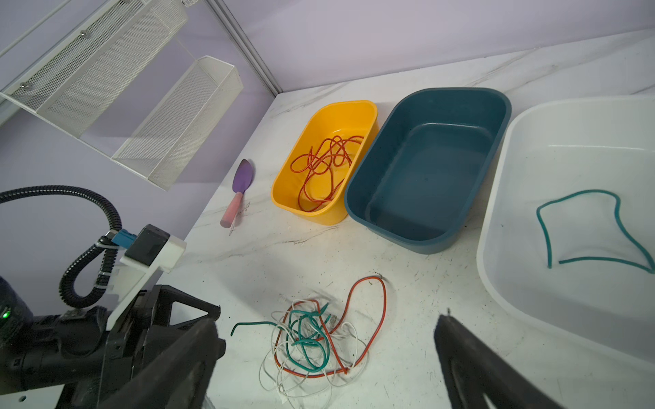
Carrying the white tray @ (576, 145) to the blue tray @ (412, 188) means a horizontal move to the left in the frame.
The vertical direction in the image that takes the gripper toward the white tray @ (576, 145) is up.
